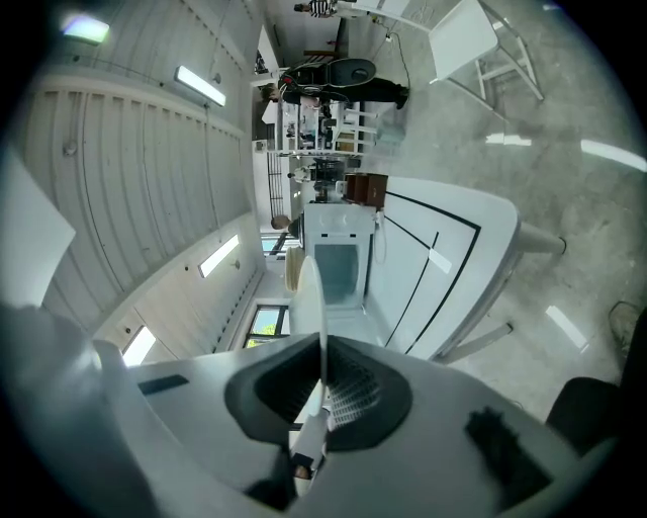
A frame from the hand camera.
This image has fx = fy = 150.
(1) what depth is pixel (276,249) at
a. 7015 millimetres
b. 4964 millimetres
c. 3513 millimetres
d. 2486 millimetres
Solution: b
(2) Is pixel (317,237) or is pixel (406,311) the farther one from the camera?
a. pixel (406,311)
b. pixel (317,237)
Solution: b
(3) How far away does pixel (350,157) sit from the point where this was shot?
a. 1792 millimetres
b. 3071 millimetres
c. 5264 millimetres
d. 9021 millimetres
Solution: b
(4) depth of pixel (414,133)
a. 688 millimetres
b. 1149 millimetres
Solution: b
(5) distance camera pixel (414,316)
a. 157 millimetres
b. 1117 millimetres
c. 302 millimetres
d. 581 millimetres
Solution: c
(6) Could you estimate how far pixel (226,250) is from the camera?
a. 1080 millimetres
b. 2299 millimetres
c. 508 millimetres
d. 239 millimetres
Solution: b
